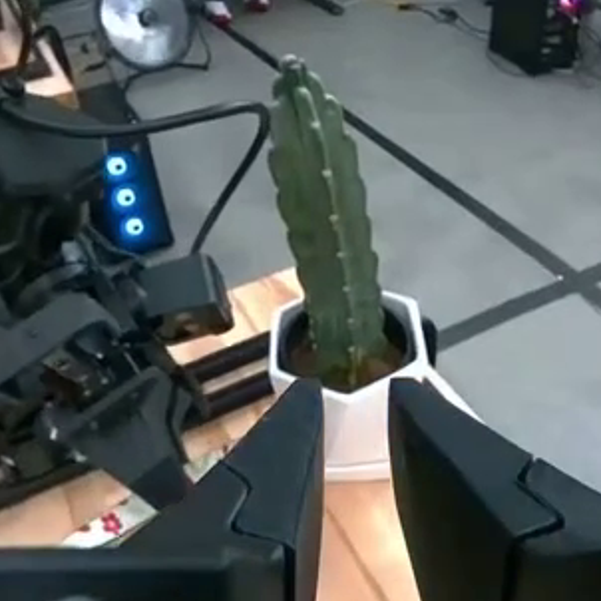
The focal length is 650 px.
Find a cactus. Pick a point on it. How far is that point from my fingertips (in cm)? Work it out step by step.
Where the fingertips would meet: pixel (370, 415), depth: about 10.9 cm
Cactus: pixel (321, 209), depth: about 46.0 cm
Forward = object depth - fingertip depth = 46.0 - 10.9 = 35.1 cm
Right of the fingertips: about 0.0 cm
Down from the fingertips: about -8.5 cm
Total distance = sqrt(forward^2 + right^2 + down^2) = sqrt(35.1^2 + 0.0^2 + (-8.5)^2) = 36.1 cm
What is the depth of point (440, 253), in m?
2.29
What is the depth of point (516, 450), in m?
0.08
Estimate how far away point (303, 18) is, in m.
4.44
